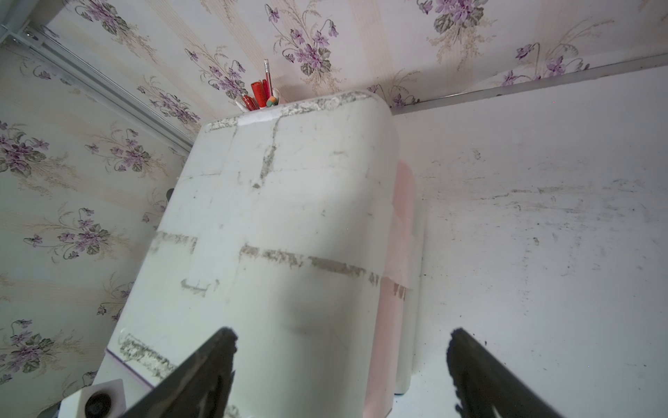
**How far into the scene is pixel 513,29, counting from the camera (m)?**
Its depth is about 0.323 m.

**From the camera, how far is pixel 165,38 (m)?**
Depth: 0.444 m.

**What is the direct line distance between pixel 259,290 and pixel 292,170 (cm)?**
I'd say 6.9 cm.

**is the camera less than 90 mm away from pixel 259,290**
no

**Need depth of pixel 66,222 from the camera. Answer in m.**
The camera is 0.534 m from pixel 66,222.

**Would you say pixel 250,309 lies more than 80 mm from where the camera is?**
yes

